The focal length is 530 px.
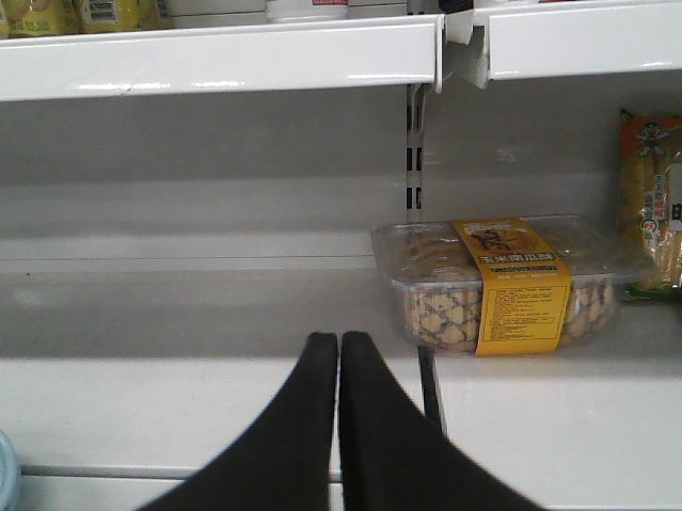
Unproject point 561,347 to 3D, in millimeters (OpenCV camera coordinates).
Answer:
(205, 85, 496)

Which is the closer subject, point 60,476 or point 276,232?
point 60,476

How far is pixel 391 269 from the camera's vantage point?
19.45 inches

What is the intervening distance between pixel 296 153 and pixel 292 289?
6.62 inches

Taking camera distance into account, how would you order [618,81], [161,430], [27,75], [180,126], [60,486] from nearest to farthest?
[27,75], [60,486], [161,430], [618,81], [180,126]

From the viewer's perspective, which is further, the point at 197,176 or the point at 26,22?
the point at 197,176

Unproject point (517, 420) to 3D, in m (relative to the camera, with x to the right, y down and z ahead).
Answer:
(0.138, 0.129, 0.419)

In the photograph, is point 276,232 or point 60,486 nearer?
point 60,486

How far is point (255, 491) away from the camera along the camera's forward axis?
0.203 ft

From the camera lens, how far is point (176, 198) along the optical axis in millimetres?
682

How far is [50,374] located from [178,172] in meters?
0.277

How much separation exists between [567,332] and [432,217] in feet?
0.753

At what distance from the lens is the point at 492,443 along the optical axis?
0.399 meters

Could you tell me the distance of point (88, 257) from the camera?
2.384 ft

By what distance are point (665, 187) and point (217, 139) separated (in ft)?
1.653

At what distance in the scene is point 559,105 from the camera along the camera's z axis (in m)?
0.591

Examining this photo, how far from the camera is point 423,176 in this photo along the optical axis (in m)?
0.639

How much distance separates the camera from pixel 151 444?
422 mm

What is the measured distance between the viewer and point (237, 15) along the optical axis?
0.576m

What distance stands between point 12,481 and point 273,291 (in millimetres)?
338

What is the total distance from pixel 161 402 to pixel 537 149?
0.482m

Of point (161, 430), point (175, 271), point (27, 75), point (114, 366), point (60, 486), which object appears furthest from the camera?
point (175, 271)

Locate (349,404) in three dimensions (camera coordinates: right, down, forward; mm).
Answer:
(1, 25, 90)
